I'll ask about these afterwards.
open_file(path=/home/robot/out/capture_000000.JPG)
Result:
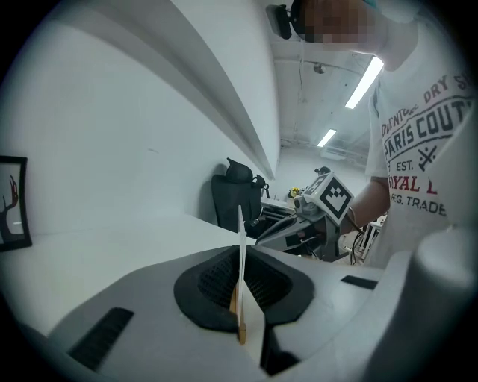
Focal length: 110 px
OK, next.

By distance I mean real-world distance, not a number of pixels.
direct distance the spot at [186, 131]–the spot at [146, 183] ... 295 mm.
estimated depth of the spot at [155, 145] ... 349 mm.
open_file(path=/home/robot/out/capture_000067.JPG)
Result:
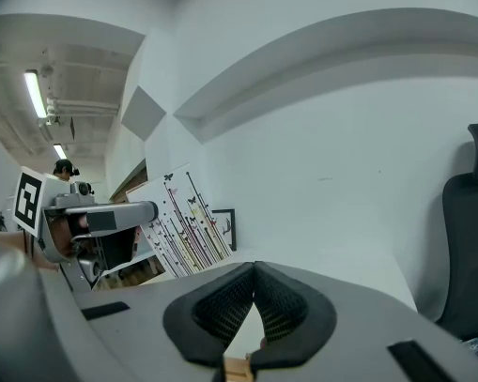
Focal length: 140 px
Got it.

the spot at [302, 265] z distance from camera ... 406 mm.
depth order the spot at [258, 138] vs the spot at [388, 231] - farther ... The spot at [258, 138].
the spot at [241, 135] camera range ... 572 mm.
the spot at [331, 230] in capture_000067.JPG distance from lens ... 396 mm.
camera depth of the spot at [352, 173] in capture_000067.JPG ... 341 mm.
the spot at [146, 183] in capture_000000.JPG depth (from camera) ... 353 mm.
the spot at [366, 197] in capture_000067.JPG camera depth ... 320 mm.
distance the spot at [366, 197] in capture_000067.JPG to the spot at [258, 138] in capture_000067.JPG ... 426 mm.
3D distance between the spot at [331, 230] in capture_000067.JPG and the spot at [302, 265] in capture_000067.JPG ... 153 mm.
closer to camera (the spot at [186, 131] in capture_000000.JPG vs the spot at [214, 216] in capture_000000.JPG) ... The spot at [186, 131] in capture_000000.JPG.
